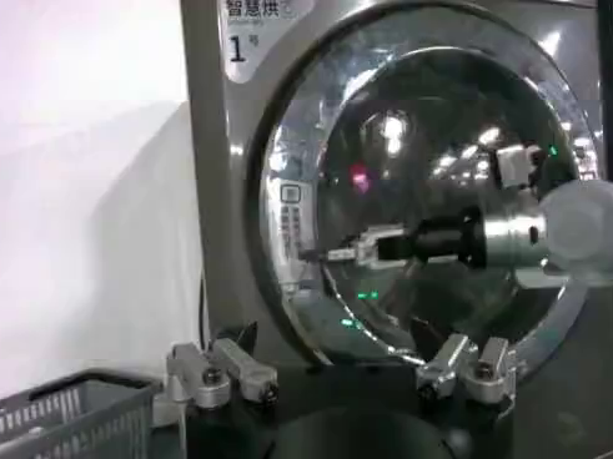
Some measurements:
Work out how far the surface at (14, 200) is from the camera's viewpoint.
~128.4 cm

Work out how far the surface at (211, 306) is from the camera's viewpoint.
~54.9 cm

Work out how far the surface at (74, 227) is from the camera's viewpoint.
~132.1 cm

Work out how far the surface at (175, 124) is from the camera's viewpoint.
~143.5 cm

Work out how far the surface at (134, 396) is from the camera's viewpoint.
~82.4 cm

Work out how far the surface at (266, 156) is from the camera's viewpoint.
~53.0 cm

